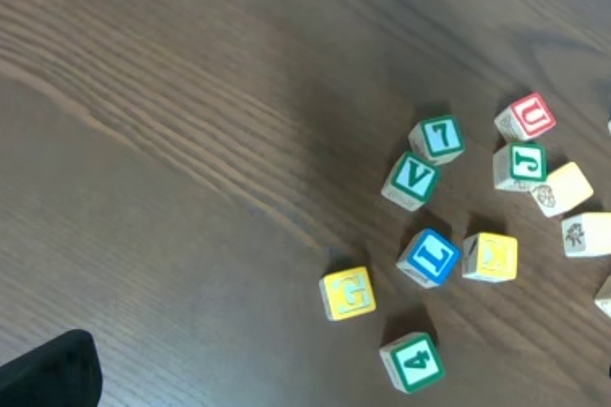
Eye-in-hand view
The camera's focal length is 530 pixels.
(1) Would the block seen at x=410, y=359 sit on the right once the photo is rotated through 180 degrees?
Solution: no
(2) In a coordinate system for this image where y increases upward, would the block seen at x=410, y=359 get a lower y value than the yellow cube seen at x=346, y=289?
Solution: yes
